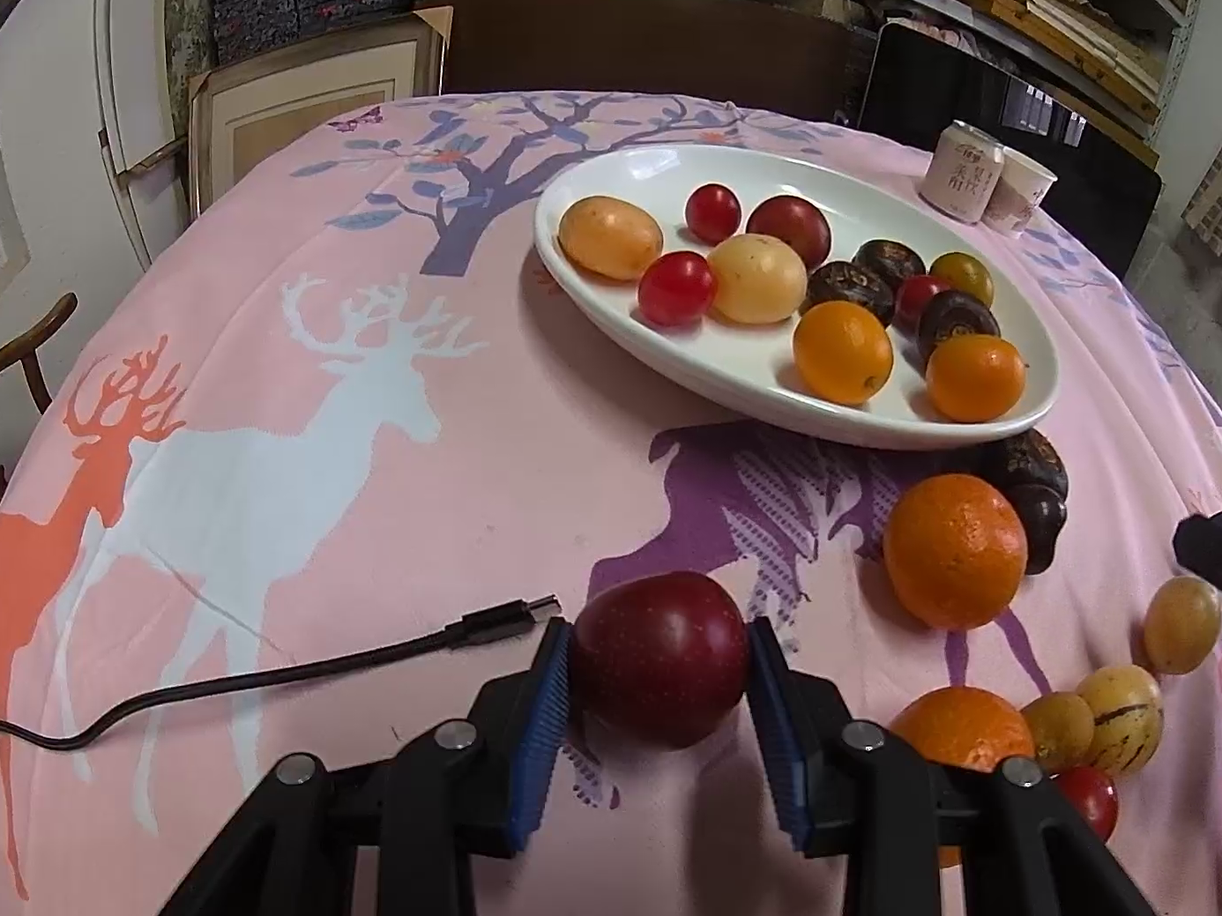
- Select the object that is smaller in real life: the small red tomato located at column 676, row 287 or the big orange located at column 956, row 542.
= small red tomato
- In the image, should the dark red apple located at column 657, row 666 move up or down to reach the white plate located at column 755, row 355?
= up
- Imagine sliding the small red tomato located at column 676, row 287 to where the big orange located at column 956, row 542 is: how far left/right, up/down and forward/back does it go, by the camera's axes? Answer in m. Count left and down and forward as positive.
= [-0.072, 0.089, -0.059]
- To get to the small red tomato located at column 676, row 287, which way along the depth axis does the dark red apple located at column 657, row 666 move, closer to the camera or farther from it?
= farther
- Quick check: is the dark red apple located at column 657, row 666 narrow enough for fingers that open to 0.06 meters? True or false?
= true
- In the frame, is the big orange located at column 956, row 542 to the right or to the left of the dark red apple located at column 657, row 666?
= right
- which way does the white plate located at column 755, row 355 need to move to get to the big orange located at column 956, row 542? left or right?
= right
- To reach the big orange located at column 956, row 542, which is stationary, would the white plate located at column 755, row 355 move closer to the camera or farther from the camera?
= closer
